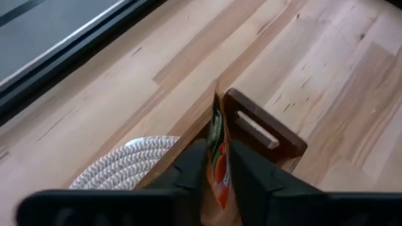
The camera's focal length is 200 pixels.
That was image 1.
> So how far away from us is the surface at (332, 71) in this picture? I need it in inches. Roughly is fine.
About 10 in.
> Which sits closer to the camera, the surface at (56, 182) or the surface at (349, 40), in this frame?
The surface at (56, 182).
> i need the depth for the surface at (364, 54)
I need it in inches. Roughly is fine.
About 10 in.
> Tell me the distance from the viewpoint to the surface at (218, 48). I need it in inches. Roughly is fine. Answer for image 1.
About 10 in.
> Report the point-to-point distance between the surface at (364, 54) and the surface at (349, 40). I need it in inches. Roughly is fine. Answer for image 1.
About 1 in.
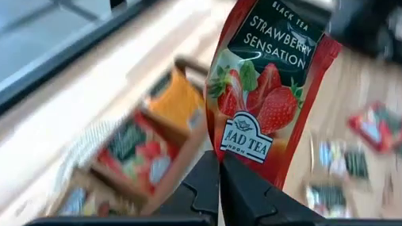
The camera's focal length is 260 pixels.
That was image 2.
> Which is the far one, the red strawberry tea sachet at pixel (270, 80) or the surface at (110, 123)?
The surface at (110, 123).
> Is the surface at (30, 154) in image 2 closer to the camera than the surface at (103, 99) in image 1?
No.
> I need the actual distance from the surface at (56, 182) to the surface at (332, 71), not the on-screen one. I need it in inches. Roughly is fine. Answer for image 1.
About 13 in.
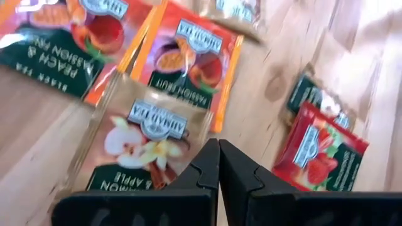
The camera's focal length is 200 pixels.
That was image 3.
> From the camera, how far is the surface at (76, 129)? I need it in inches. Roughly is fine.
About 4 in.
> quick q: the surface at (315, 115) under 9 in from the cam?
Yes.
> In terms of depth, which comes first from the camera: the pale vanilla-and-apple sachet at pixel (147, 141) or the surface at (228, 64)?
The pale vanilla-and-apple sachet at pixel (147, 141).
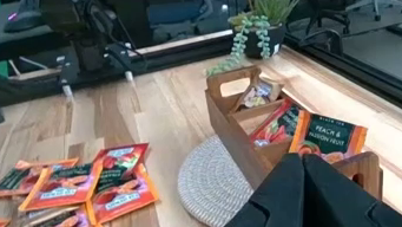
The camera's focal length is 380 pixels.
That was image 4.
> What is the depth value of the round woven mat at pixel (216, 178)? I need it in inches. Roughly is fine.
About 16 in.
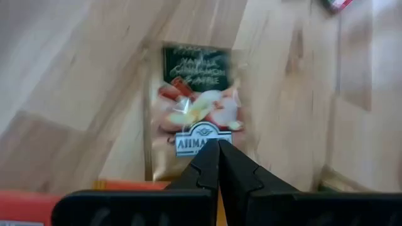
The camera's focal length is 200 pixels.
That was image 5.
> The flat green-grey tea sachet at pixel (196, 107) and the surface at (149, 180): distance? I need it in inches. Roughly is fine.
About 2 in.
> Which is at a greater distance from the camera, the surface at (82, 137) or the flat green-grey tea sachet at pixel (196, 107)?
The flat green-grey tea sachet at pixel (196, 107).
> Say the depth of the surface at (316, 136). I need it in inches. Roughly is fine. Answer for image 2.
About 14 in.
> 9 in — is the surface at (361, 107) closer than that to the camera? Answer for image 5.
Yes.
